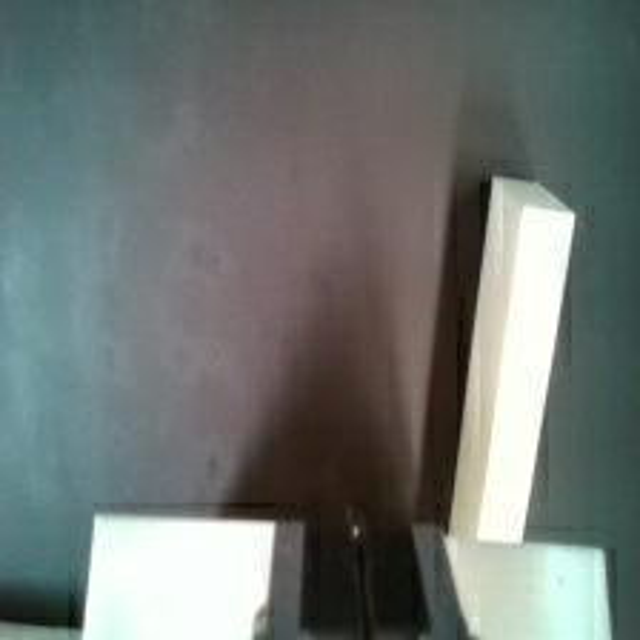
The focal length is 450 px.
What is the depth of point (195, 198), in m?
0.193
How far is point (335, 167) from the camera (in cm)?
19.2
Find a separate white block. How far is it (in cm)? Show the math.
Pixel: (530, 232)
Edge pixels: (473, 356), (549, 366)
Span in the image = sqrt((549 - 473)^2 + (366 - 356)^2) = 77 px
True span ≈ 3.2 cm
Distance from the camera = focal length * true span / span in the image = 450 * 3.2 / 77 = 18.7 cm
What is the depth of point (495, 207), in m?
0.192
